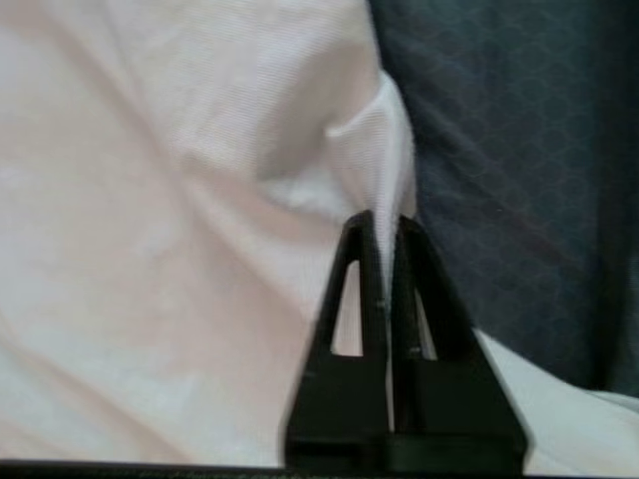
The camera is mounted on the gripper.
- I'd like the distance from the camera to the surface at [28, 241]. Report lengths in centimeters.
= 18.4
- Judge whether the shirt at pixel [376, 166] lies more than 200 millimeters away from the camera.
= no
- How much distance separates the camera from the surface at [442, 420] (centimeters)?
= 6.9
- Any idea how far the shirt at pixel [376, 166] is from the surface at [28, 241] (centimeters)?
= 15.4
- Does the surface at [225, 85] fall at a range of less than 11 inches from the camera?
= yes
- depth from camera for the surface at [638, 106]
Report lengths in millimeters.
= 105
